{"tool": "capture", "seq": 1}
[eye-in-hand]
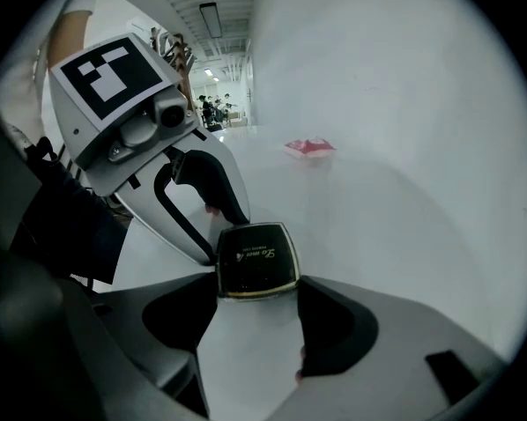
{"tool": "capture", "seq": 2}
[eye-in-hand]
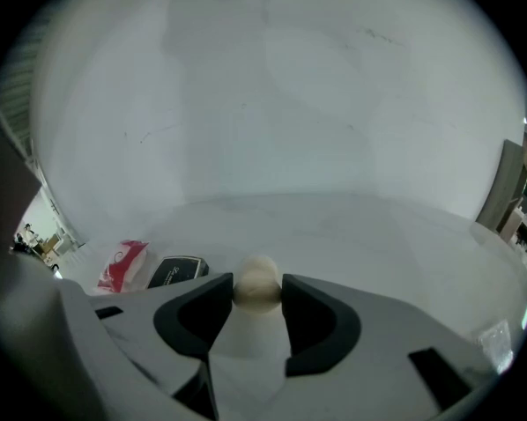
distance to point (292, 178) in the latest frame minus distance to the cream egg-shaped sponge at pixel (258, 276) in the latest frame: 146 mm
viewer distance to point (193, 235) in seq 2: 196 mm
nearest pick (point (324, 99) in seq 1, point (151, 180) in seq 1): Point (151, 180) in seq 1
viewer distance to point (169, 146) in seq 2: 223 mm
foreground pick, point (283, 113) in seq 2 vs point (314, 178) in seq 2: Point (283, 113) in seq 2
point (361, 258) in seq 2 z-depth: 130 mm
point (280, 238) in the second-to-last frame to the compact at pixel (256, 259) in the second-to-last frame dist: 26 mm
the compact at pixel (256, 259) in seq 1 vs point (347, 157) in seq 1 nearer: The compact at pixel (256, 259) in seq 1
